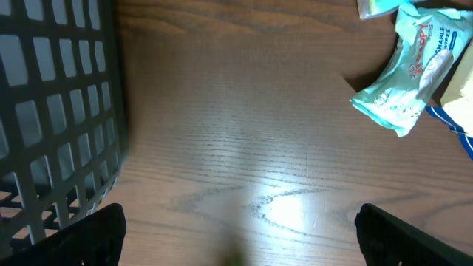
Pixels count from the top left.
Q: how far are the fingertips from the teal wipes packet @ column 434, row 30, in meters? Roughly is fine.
0.23 m

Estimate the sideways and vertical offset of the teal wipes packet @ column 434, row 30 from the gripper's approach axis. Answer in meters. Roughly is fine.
right by 0.16 m, then up by 0.06 m

